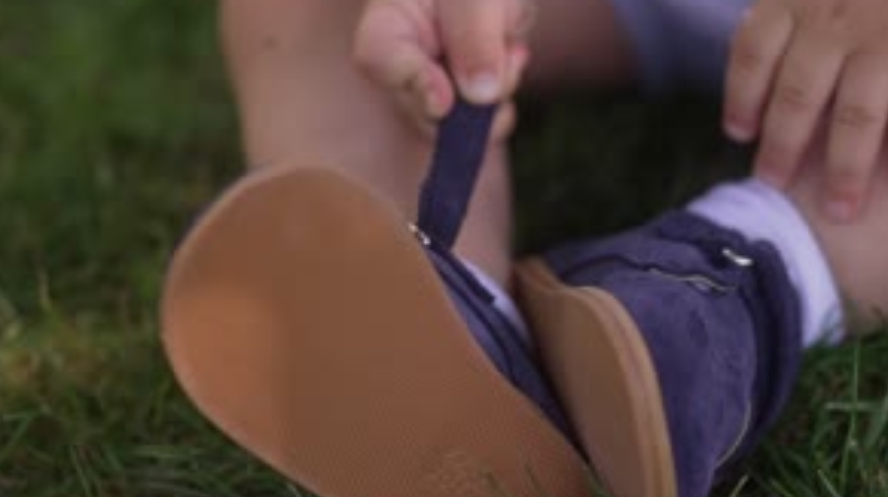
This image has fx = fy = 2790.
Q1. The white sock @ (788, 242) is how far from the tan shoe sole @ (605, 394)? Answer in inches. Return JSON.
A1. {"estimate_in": 4.3}

